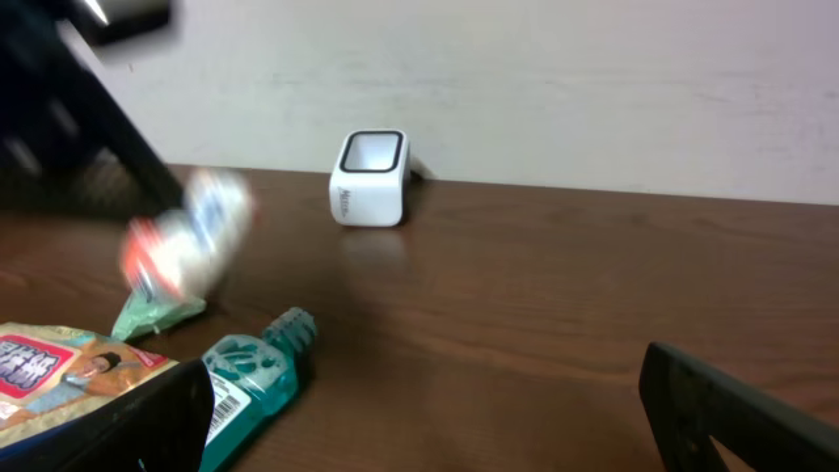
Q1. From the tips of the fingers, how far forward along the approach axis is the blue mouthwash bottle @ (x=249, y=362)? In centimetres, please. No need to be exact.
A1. 15 centimetres

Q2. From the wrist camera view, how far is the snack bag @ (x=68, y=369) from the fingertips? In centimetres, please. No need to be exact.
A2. 32 centimetres

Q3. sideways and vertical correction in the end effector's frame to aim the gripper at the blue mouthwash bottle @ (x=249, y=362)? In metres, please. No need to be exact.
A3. Left 0.11 metres / down 0.12 metres

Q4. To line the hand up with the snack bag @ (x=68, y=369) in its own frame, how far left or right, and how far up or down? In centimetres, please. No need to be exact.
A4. Left 24 centimetres / down 14 centimetres

